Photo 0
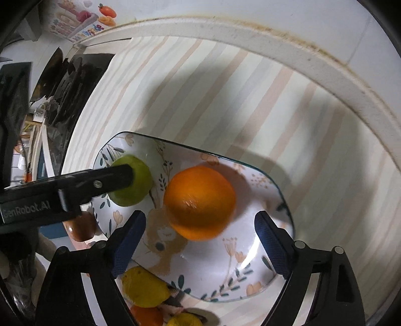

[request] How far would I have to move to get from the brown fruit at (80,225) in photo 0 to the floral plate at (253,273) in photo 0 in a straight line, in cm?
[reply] 27.2 cm.
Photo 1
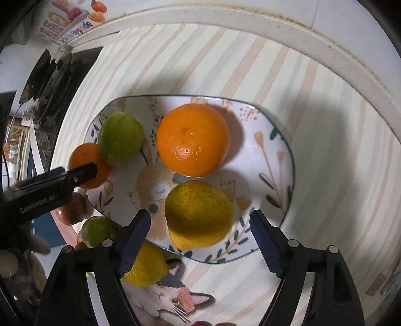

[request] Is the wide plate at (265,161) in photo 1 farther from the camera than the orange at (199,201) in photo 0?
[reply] Yes.
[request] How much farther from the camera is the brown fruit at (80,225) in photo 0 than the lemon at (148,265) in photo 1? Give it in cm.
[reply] 6.5 cm.
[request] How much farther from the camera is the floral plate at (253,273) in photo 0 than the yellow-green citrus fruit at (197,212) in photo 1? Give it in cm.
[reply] 2.3 cm.
